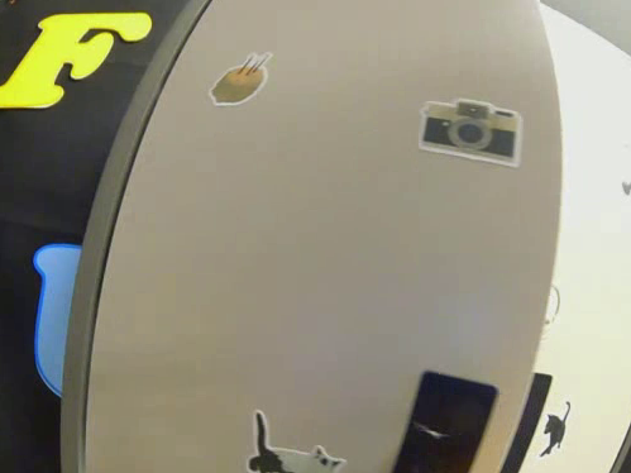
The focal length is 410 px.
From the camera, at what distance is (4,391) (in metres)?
0.483

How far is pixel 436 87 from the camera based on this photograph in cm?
15.9

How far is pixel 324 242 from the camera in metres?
0.158

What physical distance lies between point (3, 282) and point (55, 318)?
0.404 feet

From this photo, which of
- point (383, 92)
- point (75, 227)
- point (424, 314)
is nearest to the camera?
point (424, 314)

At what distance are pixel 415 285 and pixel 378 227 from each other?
0.029 m

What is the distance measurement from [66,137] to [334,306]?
0.669 metres

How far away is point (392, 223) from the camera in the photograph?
151mm

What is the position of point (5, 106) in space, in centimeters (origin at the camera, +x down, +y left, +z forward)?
(-33.4, 57.3, 57.4)

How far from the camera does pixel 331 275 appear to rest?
154mm

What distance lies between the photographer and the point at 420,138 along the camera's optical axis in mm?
156

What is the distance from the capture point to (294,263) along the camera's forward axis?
0.524 ft

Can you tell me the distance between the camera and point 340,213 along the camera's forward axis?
0.521 feet

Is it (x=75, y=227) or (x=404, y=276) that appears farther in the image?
(x=75, y=227)

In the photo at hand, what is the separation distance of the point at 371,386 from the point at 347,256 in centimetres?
5.7

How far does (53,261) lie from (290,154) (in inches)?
21.93

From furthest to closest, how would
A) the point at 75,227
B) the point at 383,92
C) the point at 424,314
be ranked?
the point at 75,227 → the point at 383,92 → the point at 424,314

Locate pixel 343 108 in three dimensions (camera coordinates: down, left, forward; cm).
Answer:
(-6.5, -1.2, 17.0)

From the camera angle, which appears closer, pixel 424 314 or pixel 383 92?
pixel 424 314

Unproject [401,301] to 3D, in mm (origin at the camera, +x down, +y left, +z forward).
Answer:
(26, -31, 143)

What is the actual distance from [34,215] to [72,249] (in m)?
0.106

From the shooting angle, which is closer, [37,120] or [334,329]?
[334,329]

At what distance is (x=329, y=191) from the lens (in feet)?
0.533
